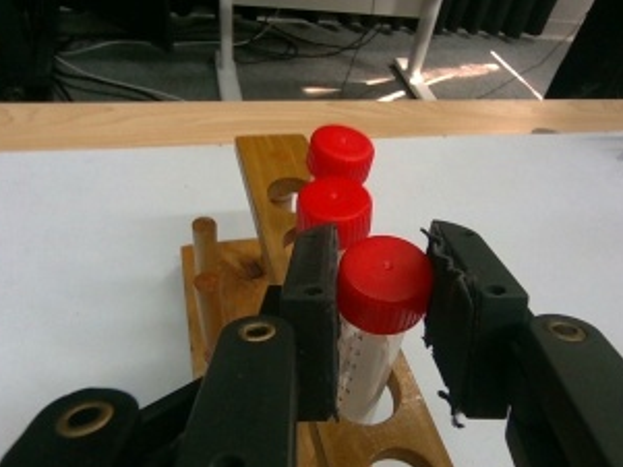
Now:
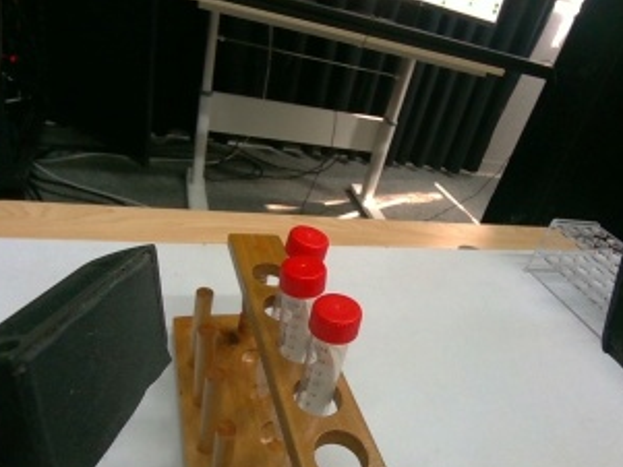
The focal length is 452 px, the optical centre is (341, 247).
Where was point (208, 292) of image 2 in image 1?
[207, 224]
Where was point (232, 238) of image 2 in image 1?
[241, 143]
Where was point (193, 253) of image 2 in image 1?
[207, 157]
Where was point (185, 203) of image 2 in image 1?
[216, 92]
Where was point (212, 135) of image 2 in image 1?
[238, 10]
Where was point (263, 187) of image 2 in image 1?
[299, 67]
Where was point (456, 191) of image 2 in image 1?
[515, 59]
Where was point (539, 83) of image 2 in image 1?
out of view
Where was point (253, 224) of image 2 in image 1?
[280, 115]
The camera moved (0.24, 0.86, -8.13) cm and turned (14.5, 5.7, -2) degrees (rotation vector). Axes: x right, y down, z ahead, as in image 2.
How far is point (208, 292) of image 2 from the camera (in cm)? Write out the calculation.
In image 1: (207, 224)
Lens distortion: small
With the camera's turn undone = (207, 224) rotated by (-14.5, -5.7, 2) degrees = (152, 335)
Parallax in x = 152 - 208 = -56 px
Pixels from centre = 152 - 341 = -189 px
Depth = (focal length × move right - pixels from centre × move ahead) / parallax = (452 × 0.24 - (-189) × (-8.13)) / (-56) = (108.48 - 1536.57) / (-56) = -1428.09 / (-56) = 25.5 cm
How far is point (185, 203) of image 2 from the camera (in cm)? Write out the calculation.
In image 1: (216, 92)
Lens distortion: small
With the camera's turn undone = (216, 92) rotated by (-14.5, -5.7, 2) degrees = (178, 204)
Parallax in x = 178 - 185 = -7 px, too small to triangulate
Depth ≈ 168.2 cm
